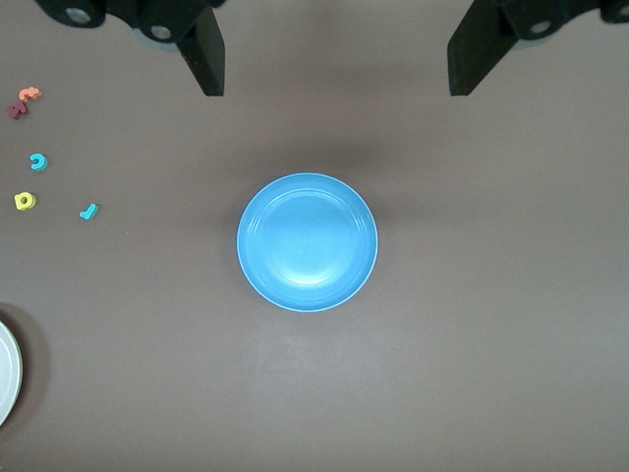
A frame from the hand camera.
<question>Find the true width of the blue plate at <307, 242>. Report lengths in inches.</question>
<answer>7.8 inches</answer>
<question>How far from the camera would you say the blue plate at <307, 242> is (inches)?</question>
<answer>21.8 inches</answer>
